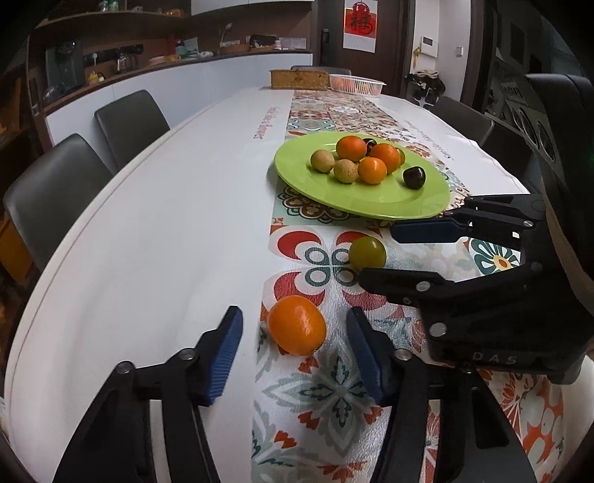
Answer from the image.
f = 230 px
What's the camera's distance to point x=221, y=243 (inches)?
7.5in

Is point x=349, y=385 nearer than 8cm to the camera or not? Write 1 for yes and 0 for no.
0

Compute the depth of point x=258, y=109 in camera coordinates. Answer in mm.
534mm

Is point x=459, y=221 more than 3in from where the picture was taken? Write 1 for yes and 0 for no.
1

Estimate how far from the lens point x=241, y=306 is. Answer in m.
0.151m

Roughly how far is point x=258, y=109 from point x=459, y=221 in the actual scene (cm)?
59.1cm

